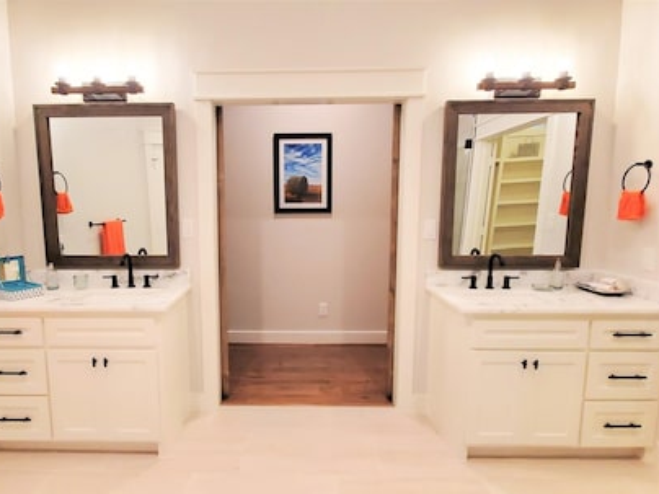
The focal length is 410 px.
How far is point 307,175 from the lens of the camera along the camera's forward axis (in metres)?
3.91

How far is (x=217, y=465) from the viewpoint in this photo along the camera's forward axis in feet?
7.13

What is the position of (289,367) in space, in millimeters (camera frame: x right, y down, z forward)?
(-371, 1043, 3534)

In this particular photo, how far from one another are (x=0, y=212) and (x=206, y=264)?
1.21 metres

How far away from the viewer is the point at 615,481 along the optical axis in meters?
2.36

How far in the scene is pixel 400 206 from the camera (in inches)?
110

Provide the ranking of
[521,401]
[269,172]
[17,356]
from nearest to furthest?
[17,356], [521,401], [269,172]

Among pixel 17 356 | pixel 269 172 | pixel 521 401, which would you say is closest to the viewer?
pixel 17 356

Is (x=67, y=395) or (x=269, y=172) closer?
(x=67, y=395)

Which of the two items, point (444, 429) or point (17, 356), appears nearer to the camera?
point (17, 356)

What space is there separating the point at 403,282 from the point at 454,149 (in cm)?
90

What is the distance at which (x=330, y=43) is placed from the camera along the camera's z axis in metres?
2.57

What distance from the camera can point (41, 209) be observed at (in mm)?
2390

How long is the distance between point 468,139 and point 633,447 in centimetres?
194

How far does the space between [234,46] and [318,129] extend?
148 centimetres

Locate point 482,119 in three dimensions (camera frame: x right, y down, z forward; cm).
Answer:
(91, -79, 271)

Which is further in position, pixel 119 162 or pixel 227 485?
pixel 119 162

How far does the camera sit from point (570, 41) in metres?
2.76

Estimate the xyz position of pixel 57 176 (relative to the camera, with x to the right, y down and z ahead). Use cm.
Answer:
(-174, -45, 238)

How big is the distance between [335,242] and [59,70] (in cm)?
264

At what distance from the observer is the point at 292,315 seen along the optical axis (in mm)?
4084

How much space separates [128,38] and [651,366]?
11.5 ft

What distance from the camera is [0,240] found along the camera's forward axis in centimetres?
221
